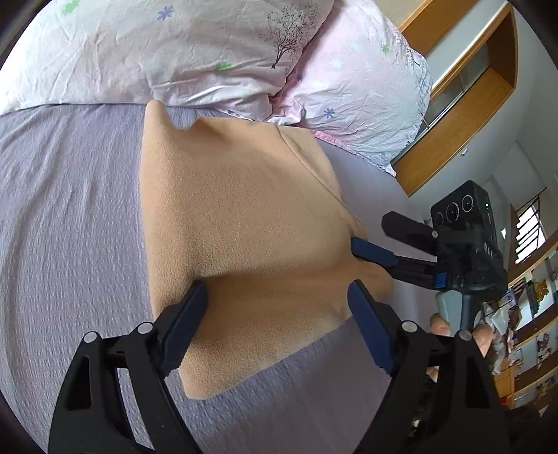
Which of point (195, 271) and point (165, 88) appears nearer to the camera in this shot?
point (195, 271)

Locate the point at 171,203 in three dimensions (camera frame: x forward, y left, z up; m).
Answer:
(0.109, 0.059, 0.013)

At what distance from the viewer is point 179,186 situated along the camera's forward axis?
116 millimetres

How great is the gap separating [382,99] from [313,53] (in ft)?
0.586

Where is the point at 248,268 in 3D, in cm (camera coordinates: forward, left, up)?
(12.4, 1.7, -2.4)

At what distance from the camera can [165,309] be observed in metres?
0.081

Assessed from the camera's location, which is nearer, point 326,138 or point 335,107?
point 335,107

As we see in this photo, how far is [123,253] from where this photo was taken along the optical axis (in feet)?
0.398

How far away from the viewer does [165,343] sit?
6.3 centimetres

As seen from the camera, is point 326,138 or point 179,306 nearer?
point 179,306

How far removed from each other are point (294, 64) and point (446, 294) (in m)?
0.400

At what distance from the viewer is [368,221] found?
1.125 ft

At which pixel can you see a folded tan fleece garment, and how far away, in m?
(244, 224), 0.133 m

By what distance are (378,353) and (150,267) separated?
11.5 centimetres

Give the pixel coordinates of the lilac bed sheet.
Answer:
(70, 227)

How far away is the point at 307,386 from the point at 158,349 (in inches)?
4.98

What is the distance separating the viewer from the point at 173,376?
0.313 ft

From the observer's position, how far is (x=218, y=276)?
0.112m

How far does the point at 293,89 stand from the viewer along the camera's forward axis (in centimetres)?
35.0
